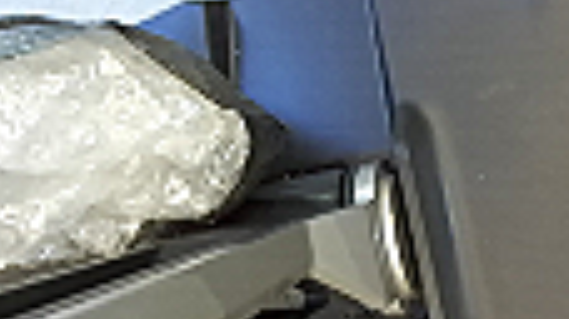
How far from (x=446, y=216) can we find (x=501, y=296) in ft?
0.240

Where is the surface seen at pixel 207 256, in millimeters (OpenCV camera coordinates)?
(-32, 41, 191)

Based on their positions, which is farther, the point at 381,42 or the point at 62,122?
the point at 381,42

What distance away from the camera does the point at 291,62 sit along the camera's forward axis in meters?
0.495

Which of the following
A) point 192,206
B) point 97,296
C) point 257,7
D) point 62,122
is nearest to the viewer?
point 97,296

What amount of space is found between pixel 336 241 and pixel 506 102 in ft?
0.619

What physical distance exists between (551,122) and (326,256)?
8.36 inches

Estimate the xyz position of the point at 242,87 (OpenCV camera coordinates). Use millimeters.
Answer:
(-48, -84, 527)

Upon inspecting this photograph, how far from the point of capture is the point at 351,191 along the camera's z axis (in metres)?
0.339

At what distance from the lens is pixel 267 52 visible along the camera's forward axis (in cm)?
51.7

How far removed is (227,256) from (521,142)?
26.6 centimetres

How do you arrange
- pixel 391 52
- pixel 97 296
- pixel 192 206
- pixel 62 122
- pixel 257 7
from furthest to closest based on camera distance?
pixel 257 7 > pixel 391 52 > pixel 192 206 > pixel 62 122 > pixel 97 296

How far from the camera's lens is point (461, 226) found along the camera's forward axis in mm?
352

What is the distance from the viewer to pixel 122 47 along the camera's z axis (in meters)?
0.259

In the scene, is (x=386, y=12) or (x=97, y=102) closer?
(x=97, y=102)

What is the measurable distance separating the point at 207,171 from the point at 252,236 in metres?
0.078

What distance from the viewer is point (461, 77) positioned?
369mm

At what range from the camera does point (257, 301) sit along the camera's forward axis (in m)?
0.214

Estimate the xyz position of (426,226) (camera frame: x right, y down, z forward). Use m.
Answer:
(0.115, 0.054, 0.356)

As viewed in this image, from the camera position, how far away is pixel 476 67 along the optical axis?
1.196 ft

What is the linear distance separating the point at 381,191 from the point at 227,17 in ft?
1.051

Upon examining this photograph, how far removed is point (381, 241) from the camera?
0.319m

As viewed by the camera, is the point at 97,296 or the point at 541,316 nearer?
the point at 97,296
